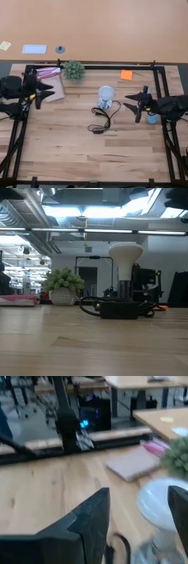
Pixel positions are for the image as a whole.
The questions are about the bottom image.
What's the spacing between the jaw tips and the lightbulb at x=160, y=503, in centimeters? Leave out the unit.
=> 13.2
